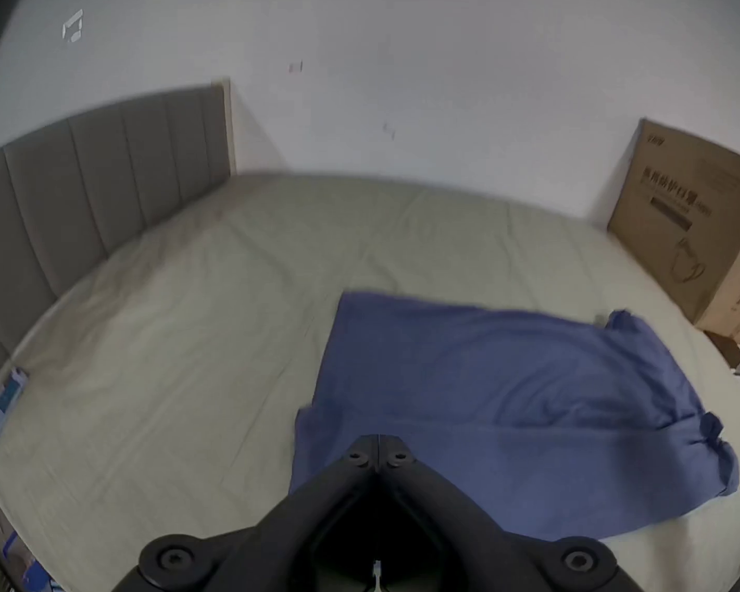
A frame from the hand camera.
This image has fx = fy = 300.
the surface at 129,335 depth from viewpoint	33.0 centimetres.
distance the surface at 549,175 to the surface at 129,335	123.2 centimetres.
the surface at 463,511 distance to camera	5.9 centimetres.
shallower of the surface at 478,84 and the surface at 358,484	The surface at 358,484.
